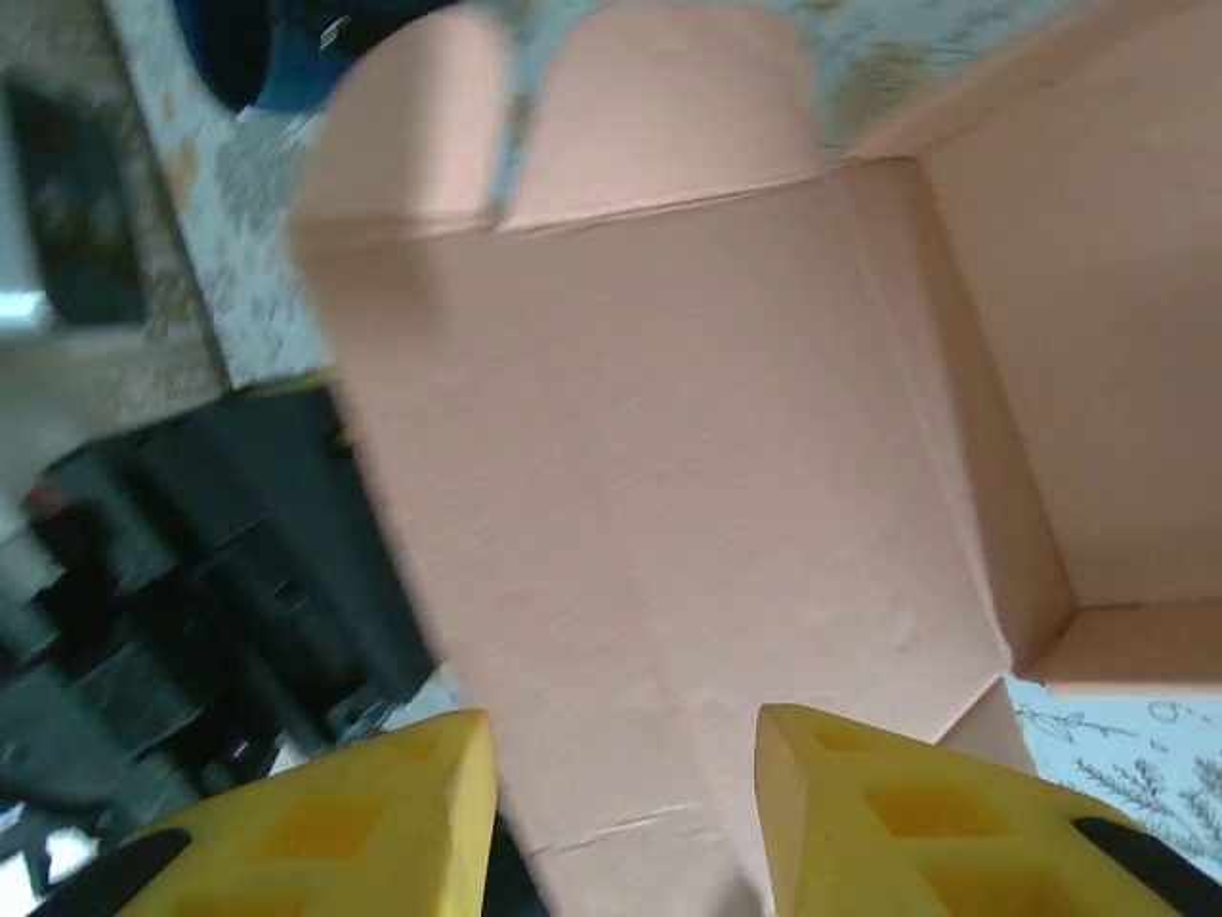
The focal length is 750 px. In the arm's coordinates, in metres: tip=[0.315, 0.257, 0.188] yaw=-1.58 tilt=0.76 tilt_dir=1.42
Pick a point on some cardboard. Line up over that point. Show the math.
Cardboard: pixel (760, 457)
Where the gripper would land: (1034, 427)
Gap right in the image ≈ -0.027 m
Gap up in the image ≈ 0.012 m (as if seen from straight overhead; perspective puts the point's pixel below the landing spot)
Image right, in the arm's axes = (cos(yaw), sin(yaw)) = (cos(-1.58), sin(-1.58)) = (-0.009, -1.000)
Image up, in the arm's axes = (-sin(yaw), cos(yaw)) = (1.000, -0.009)
Move = gap right × image right + gap up × image up = -0.027 × (-0.009, -1.000) + 0.012 × (1.000, -0.009) = (0.012, 0.027) m
Target = tip + move = (0.315, 0.257) + (0.012, 0.027) = (0.327, 0.284) m
Distance to move = √(0.012² + 0.027²) = 0.030 m
Lined up to begin with (within 0.02 m)? 0.030 ≥ 0.02, so no
